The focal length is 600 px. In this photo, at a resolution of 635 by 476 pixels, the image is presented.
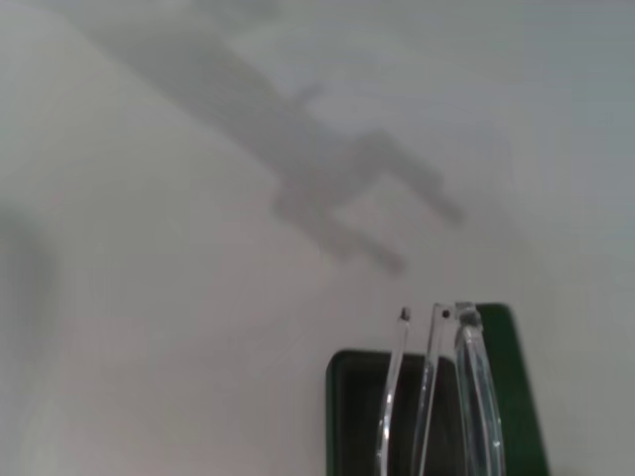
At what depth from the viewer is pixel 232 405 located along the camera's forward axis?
0.281 metres

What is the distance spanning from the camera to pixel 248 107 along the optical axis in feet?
1.293

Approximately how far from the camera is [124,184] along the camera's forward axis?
1.114 ft

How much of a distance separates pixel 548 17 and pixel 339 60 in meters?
0.211

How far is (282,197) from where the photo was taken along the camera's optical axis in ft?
1.170

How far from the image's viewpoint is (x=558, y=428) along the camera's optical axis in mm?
311

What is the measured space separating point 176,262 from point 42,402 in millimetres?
91

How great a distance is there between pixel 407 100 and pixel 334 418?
0.788 feet

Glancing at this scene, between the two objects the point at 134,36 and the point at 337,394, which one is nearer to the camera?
the point at 337,394

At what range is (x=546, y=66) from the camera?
0.484m

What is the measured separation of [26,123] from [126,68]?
0.245 ft

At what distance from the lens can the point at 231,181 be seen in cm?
35.6

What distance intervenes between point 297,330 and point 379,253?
2.83 inches

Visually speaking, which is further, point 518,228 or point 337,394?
point 518,228

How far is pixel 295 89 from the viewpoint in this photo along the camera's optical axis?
0.413m

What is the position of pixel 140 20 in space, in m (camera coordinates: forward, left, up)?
(0.422, 0.128, 0.153)

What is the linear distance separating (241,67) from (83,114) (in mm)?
110

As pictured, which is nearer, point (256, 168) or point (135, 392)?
point (135, 392)

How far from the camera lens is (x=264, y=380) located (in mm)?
291

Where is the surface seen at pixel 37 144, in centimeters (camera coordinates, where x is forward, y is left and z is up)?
(34.4, 16.3, 5.4)

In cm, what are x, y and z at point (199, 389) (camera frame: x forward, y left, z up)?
(28.2, 5.8, -7.0)
